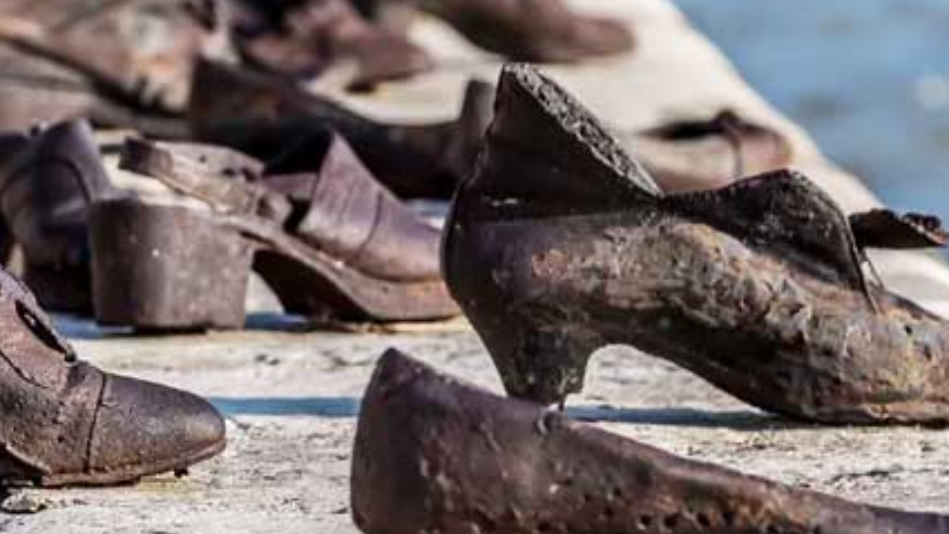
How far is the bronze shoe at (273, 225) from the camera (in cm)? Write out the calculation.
Opposite edges: (88, 236), (441, 232)
Real size across the line of sight ≈ 35.3 cm
Size in the image = √((441 − 88)² + (236 − 232)²) = 353 px
Focal length ≈ 7500 px
Depth = focal length × real size ÷ size in the image = 7500 × 35.3 ÷ 353 = 750.0 cm
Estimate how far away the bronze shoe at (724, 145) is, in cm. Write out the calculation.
Opposite edges: (643, 166), (787, 134)
Real size across the line of sight ≈ 17.0 cm
Size in the image = √((787 − 643)² + (166 − 134)²) = 148 px
Depth = focal length × real size ÷ size in the image = 7500 × 17.0 ÷ 148 = 861.5 cm
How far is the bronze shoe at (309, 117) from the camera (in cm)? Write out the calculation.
Opposite edges: (186, 119), (477, 142)
Real size across the line of sight ≈ 34.0 cm
Size in the image = √((477 − 186)² + (142 − 119)²) = 292 px
Depth = focal length × real size ÷ size in the image = 7500 × 34.0 ÷ 292 = 873.3 cm
